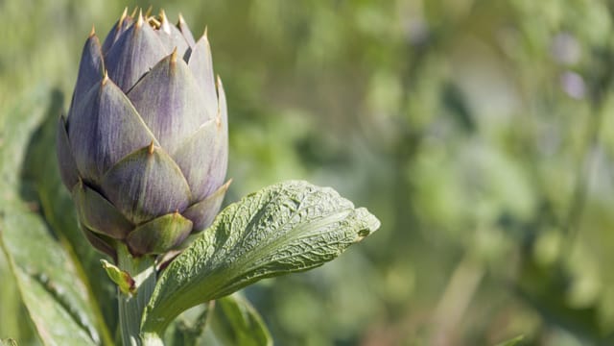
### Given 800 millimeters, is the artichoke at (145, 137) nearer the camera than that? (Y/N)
Y.

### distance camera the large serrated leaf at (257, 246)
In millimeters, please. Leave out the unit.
611

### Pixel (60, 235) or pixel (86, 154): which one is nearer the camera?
pixel (86, 154)

